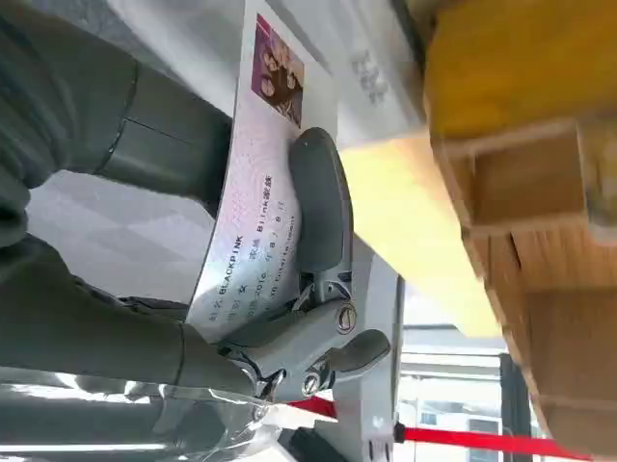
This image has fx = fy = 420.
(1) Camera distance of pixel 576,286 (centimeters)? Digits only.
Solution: 19.5
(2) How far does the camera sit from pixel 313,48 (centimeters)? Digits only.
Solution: 14.5
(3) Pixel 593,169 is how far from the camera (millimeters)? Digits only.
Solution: 89
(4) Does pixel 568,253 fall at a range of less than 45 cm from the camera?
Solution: Yep.
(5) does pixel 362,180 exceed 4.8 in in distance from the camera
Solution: Yep.
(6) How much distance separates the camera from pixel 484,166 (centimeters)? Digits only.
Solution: 14.5
